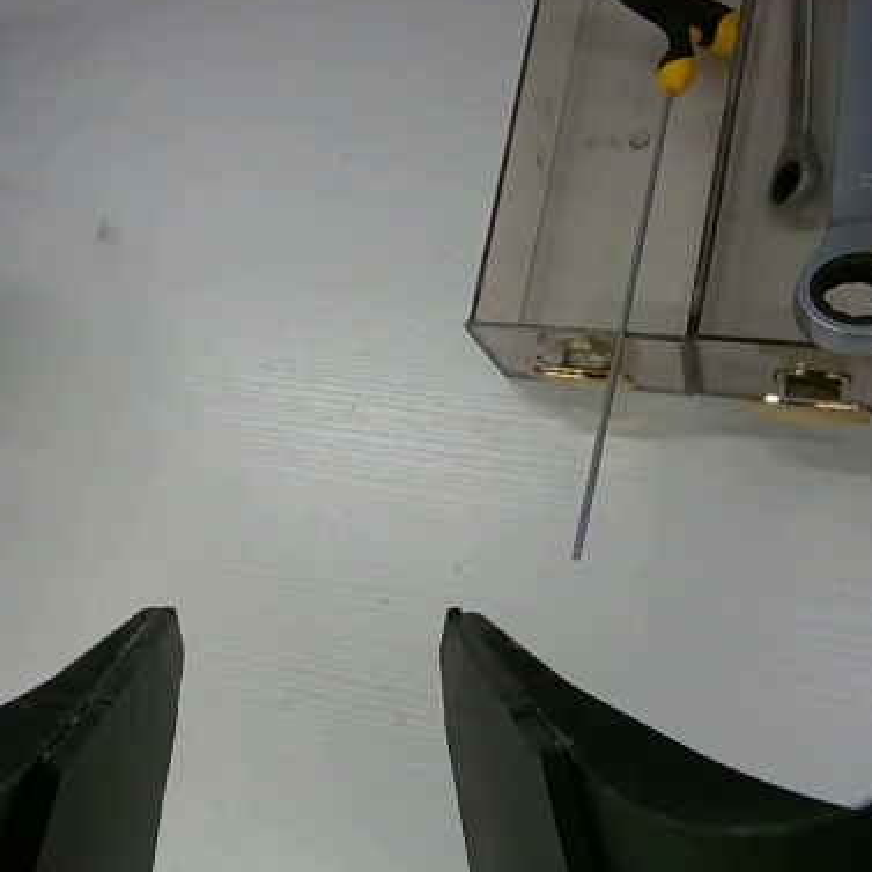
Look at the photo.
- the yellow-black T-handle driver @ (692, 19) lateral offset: 153 mm to the right.
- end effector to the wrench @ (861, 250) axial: 163 mm.
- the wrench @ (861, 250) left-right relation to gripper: Right.
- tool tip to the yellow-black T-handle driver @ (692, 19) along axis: 302 mm.
